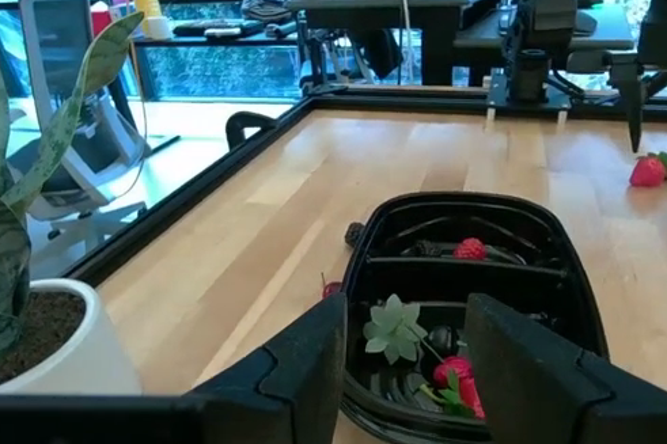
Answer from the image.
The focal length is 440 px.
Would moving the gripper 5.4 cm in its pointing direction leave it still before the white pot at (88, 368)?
yes
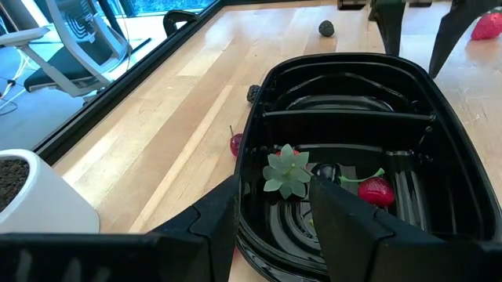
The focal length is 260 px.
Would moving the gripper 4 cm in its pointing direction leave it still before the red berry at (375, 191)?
yes
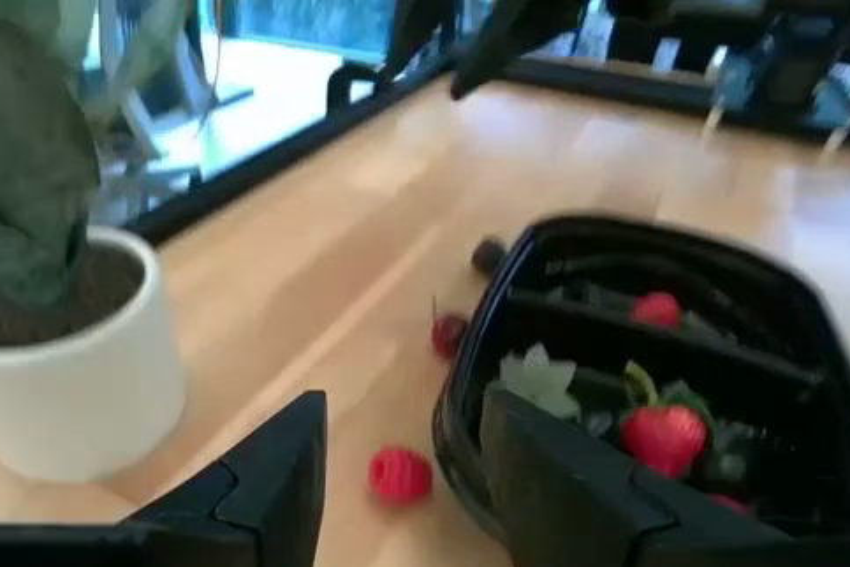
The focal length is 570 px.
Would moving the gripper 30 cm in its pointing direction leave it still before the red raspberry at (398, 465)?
no
